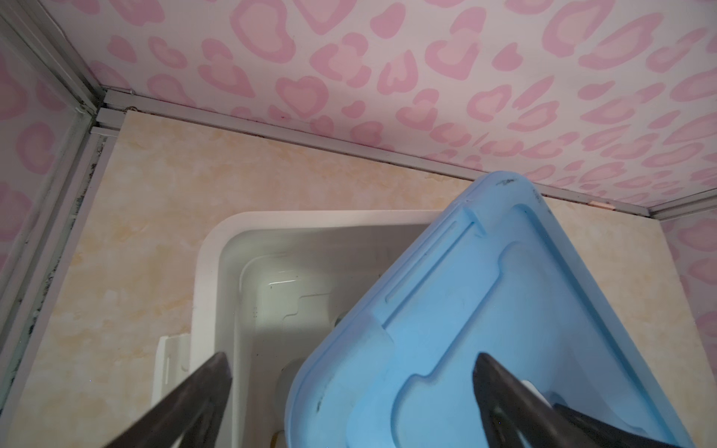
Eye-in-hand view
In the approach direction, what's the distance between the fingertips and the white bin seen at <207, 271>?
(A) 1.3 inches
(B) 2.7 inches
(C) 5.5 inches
(B) 2.7 inches
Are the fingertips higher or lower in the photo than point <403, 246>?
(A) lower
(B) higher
(A) lower
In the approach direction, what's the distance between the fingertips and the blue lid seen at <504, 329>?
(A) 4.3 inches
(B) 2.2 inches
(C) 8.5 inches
(B) 2.2 inches
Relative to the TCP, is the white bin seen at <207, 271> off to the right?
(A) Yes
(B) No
(B) No
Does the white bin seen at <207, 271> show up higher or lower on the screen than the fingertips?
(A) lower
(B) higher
(B) higher
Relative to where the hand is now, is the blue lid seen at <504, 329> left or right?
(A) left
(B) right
(B) right
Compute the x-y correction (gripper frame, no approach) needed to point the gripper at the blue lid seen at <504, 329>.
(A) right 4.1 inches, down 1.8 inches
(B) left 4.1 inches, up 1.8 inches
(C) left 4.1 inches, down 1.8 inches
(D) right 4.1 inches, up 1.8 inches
(A) right 4.1 inches, down 1.8 inches
